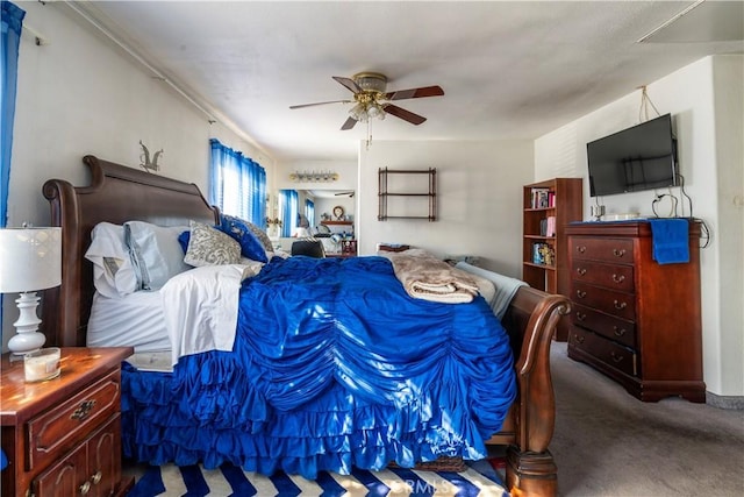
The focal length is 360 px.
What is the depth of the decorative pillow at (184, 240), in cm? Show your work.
Endpoints: (187, 230), (184, 254)
Physical size ≈ 16.9 cm
Size in the image = sqrt((187 - 184)^2 + (254 - 230)^2) = 24 px
Distance from the camera = focal length * physical size / size in the image = 360 * 16.9 / 24 = 253.5 cm
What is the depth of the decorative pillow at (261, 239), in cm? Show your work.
Endpoints: (245, 220), (270, 257)
Physical size ≈ 41.5 cm
Size in the image = sqrt((270 - 245)^2 + (257 - 220)^2) = 45 px
Distance from the camera = focal length * physical size / size in the image = 360 * 41.5 / 45 = 332.0 cm
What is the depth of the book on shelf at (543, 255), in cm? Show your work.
Endpoints: (532, 254), (555, 254)
Physical size ≈ 29.2 cm
Size in the image = 555 - 532 = 23 px
Distance from the camera = focal length * physical size / size in the image = 360 * 29.2 / 23 = 457.0 cm
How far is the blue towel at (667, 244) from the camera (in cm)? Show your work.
Endpoints: (669, 218), (669, 264)
Physical size ≈ 32.6 cm
Size in the image = 264 - 218 = 46 px
Distance from the camera = focal length * physical size / size in the image = 360 * 32.6 / 46 = 255.1 cm
